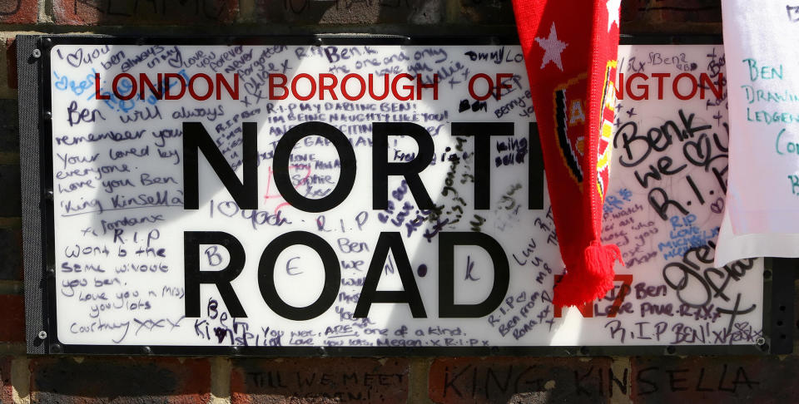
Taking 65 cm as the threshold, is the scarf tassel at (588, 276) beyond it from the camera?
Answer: yes
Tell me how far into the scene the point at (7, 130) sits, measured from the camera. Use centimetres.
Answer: 111.5 cm
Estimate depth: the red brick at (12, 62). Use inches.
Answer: 43.7 in
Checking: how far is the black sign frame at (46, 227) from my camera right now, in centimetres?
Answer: 110.6 cm
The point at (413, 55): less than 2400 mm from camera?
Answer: yes
